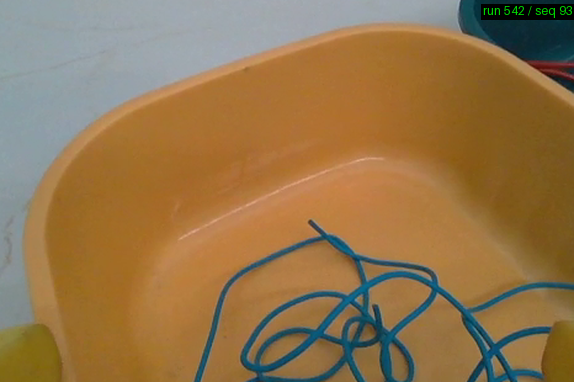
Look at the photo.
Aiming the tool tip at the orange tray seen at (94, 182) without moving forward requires 61 mm left and 6 mm up.
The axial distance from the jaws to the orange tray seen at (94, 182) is 59 mm.
